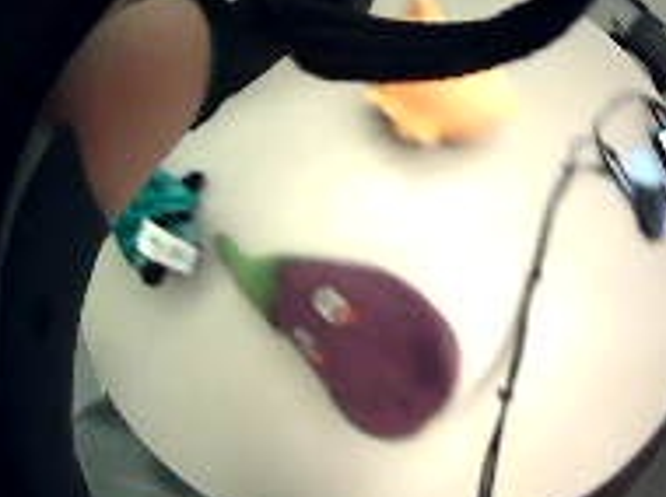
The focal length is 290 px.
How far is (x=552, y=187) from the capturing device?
0.775 feet

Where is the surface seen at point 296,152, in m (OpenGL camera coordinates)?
(-0.040, 0.090, -0.271)

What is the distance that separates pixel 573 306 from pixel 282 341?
0.897 feet

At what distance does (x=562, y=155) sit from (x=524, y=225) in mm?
119

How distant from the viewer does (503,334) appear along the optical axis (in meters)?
0.205

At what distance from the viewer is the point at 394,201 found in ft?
0.821

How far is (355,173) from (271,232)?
0.090 metres

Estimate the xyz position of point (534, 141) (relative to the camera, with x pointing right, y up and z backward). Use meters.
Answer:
(0.210, 0.133, -0.255)

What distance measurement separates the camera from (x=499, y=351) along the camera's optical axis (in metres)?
0.201

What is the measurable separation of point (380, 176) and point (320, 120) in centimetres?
8.8

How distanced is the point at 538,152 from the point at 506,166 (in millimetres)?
50

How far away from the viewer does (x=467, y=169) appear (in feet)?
0.839

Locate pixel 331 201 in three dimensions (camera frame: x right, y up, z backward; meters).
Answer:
(-0.003, 0.041, -0.255)

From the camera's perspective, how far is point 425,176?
0.255 m

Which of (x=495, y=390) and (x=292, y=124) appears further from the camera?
(x=292, y=124)

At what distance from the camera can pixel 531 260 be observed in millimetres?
218

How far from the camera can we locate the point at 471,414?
188mm

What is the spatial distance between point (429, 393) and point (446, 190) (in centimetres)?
18.1

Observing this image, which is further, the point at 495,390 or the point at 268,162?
the point at 268,162

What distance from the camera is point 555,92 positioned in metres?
0.270

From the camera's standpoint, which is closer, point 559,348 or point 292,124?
point 559,348
